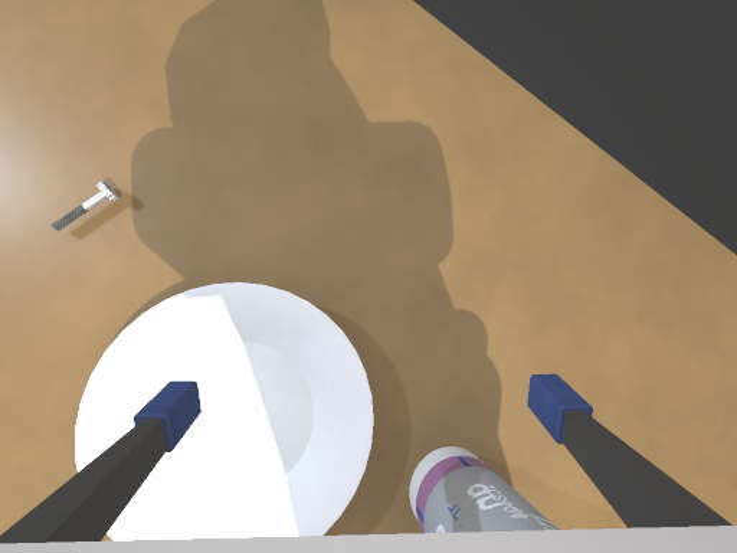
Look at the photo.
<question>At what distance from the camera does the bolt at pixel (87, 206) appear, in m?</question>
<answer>Measured from the camera, the bolt at pixel (87, 206) is 0.199 metres away.</answer>
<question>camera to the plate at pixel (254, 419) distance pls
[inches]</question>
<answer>The plate at pixel (254, 419) sits 7.9 inches from the camera.</answer>
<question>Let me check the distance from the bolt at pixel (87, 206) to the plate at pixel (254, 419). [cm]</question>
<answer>The actual distance between the bolt at pixel (87, 206) and the plate at pixel (254, 419) is close to 15.4 centimetres.</answer>
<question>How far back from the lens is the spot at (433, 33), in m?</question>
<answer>The spot at (433, 33) lies at roughly 0.251 metres from the camera.</answer>
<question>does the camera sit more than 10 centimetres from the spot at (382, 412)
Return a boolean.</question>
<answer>true</answer>
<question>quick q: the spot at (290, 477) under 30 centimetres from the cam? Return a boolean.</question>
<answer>true</answer>
